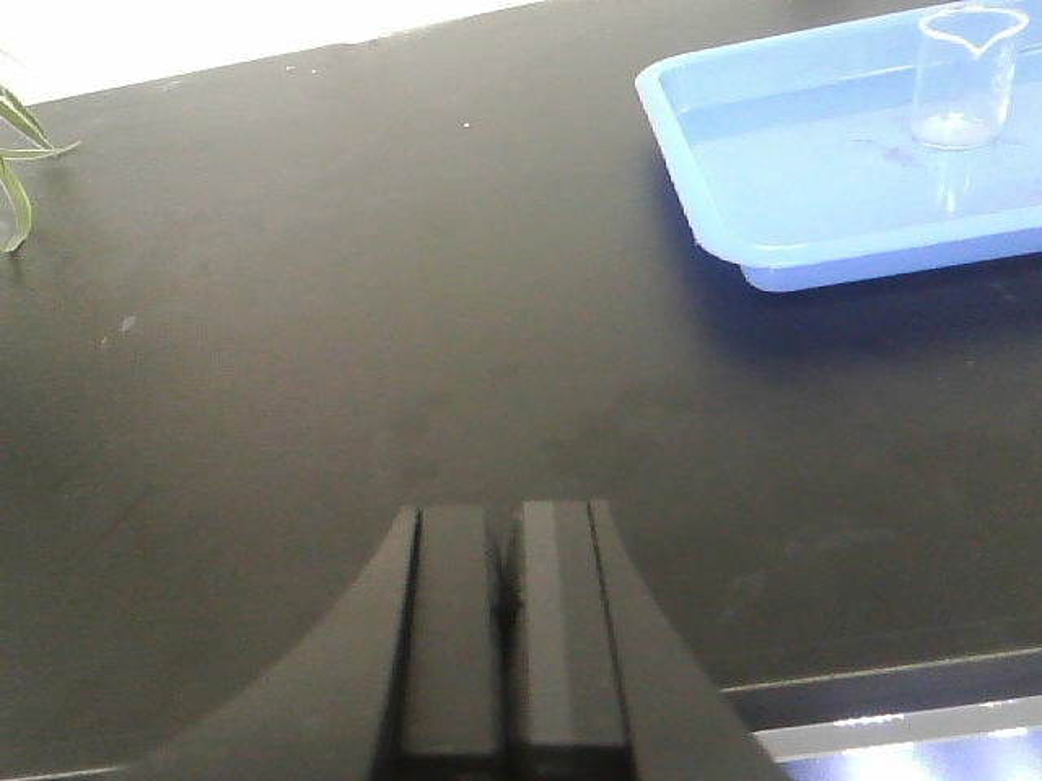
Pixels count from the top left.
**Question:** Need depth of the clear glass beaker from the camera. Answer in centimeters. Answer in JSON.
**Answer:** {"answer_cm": 40.8}

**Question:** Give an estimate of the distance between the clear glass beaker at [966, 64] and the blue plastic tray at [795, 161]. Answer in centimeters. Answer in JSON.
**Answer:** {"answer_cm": 9.1}

